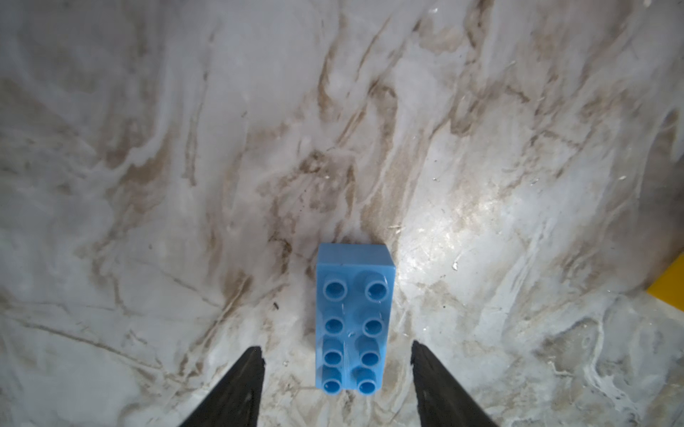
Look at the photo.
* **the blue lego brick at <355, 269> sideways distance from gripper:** Right: 0.007 m
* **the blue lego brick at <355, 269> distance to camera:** 0.094 m
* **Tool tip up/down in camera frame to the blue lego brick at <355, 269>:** Up
